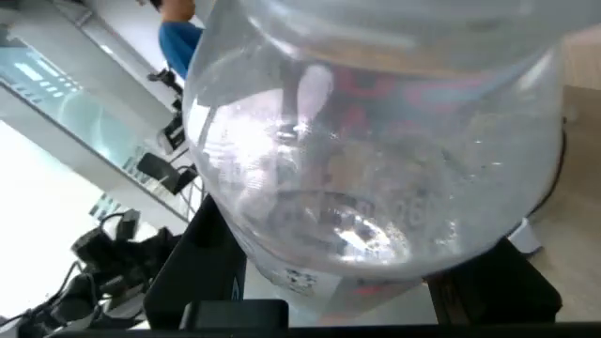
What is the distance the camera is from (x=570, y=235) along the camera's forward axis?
44.7 cm

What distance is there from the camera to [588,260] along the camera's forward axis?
0.413 meters

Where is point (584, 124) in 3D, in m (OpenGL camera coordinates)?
(0.529, 0.081, -0.562)

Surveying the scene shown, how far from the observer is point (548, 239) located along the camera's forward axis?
1.508ft

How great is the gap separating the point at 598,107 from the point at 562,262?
1.124ft

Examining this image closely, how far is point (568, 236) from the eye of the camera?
1.468ft

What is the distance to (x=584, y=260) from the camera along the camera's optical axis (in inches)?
16.38

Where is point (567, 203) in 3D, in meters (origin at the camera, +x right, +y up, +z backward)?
(0.425, -0.056, -0.479)

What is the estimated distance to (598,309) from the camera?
0.374m

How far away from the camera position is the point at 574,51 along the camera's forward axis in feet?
1.809

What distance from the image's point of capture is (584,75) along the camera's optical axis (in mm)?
563

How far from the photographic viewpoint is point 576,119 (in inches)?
22.81

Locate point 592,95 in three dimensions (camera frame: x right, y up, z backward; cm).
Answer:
(55.8, 13.8, -57.8)
